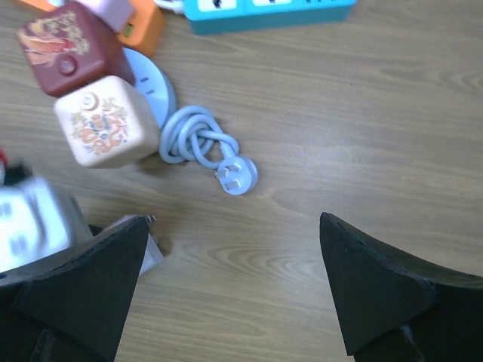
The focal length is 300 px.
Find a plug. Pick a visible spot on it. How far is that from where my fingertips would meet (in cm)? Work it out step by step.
Where the fingertips would meet: at (232, 221), depth ≈ 14.9 cm
Plug: at (237, 173), depth ≈ 27.7 cm
Ahead = object depth − fingertip depth = 27.7 − 14.9 = 12.8 cm
Right of the fingertips ≈ 0.0 cm
Down from the fingertips ≈ -2.8 cm
Distance = √(ahead² + right² + down²) = √(12.8² + 0.0² + (-2.8)²) = 13.1 cm
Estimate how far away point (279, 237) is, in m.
0.307
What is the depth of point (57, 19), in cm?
21.6
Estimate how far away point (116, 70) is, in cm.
23.1
